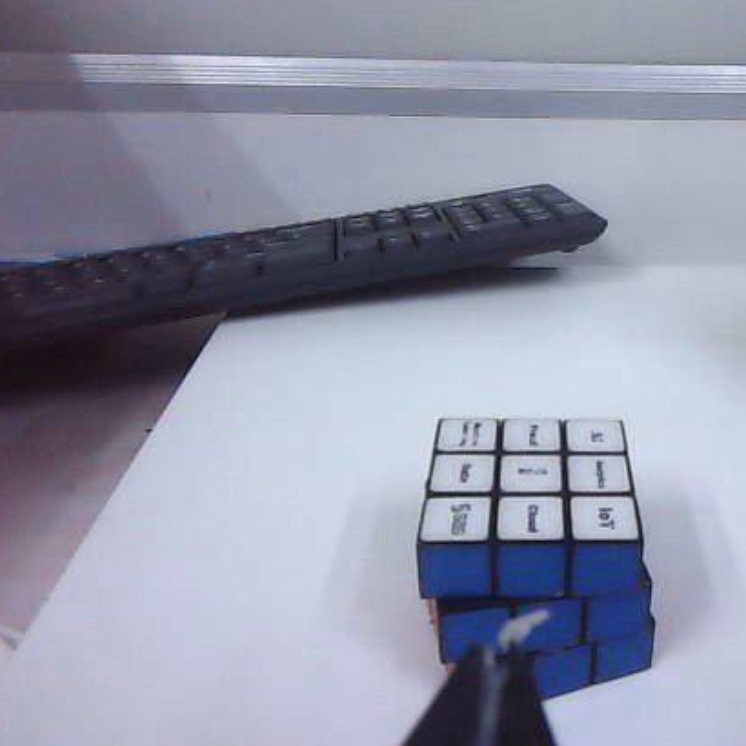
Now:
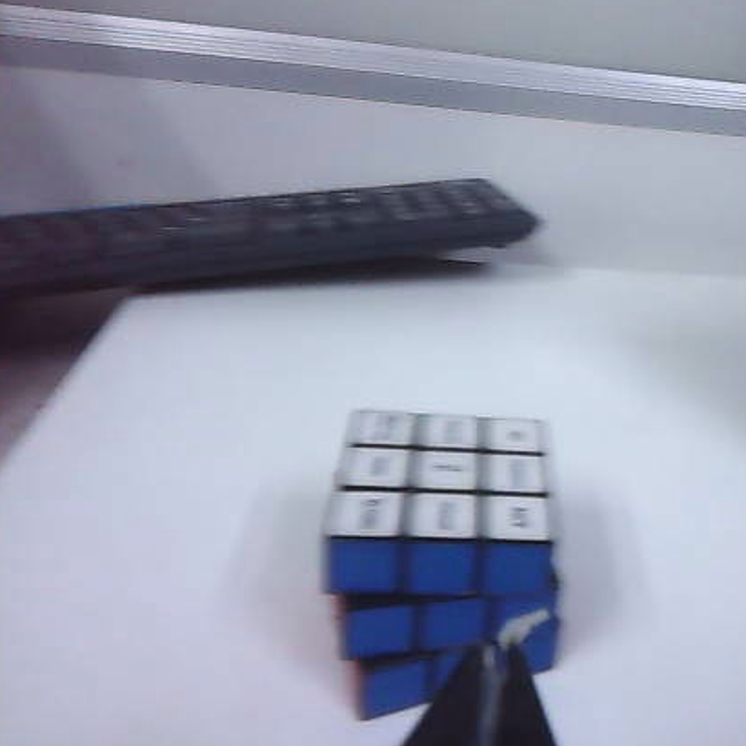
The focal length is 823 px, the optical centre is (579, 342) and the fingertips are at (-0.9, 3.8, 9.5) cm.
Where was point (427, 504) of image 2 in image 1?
[516, 507]
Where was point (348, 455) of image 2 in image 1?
[437, 463]
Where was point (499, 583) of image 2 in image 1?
[589, 583]
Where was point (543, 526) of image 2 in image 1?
[630, 526]
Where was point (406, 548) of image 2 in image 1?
[497, 552]
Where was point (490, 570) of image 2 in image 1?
[580, 571]
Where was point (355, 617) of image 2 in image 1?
[448, 621]
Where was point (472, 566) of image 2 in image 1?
[562, 568]
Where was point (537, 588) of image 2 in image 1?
[628, 588]
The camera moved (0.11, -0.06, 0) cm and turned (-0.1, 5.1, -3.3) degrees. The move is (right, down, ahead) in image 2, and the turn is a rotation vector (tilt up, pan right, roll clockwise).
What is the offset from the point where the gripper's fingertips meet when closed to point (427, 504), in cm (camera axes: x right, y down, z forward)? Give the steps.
In image 1: (516, 507)
Lens distortion: small
Without the rotation = (516, 507) rotated by (0.1, -5.1, 3.3) degrees = (432, 501)
Disparity in x = 432 - 427 = 5 px, too small to triangulate
Depth ≈ 21.6 cm
Right of the camera = (x - centre x) · depth / focal length = (427 - 579) · 21.6 / 823 = -4.0 cm
Down from the camera = (y - centre y) · depth / focal length = (504 - 342) · 21.6 / 823 = 4.3 cm
Offset = (right, down, depth) - fingertips = (-4.0, 4.3, 21.6) - (-0.9, 3.8, 9.5) = (-3.1, 0.5, 12.1) cm
If I closed now, would that point be between the fingertips? no
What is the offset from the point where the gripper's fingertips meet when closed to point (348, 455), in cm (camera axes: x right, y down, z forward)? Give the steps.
In image 1: (437, 463)
Lens distortion: small
Without the rotation = (437, 463) rotated by (0.1, -5.1, 3.3) degrees = (353, 453)
Disparity in x = 353 - 348 = 5 px, too small to triangulate
Depth ≈ 23.1 cm
Right of the camera = (x - centre x) · depth / focal length = (348 - 579) · 23.1 / 823 = -6.5 cm
Down from the camera = (y - centre y) · depth / focal length = (455 - 342) · 23.1 / 823 = 3.2 cm
Offset = (right, down, depth) - fingertips = (-6.5, 3.2, 23.1) - (-0.9, 3.8, 9.5) = (-5.6, -0.6, 13.6) cm
If I closed now, would that point be between the fingertips? no
